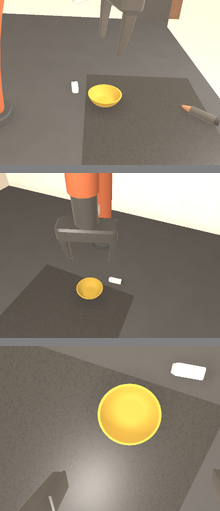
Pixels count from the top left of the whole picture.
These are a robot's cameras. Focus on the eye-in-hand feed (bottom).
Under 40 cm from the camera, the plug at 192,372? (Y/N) Y.
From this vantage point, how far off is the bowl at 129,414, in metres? 0.242 m.
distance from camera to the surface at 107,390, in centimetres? 23.9 cm.
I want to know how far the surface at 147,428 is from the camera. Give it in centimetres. 23.5 cm.
